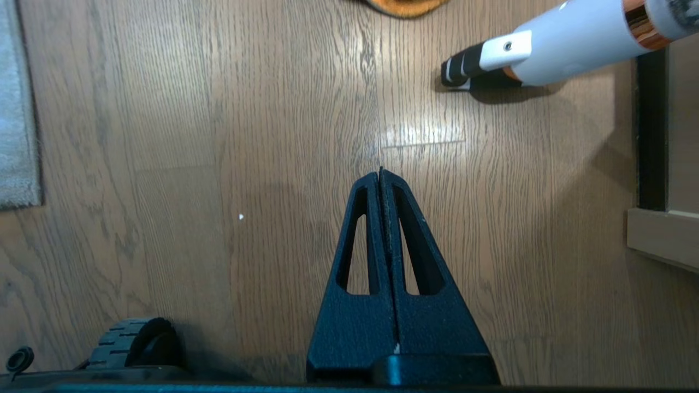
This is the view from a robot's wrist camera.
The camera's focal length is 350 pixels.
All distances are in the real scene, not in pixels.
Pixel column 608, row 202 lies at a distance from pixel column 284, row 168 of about 0.50 m.
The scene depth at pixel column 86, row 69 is 0.53 m.
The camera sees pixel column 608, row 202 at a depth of 0.52 m.
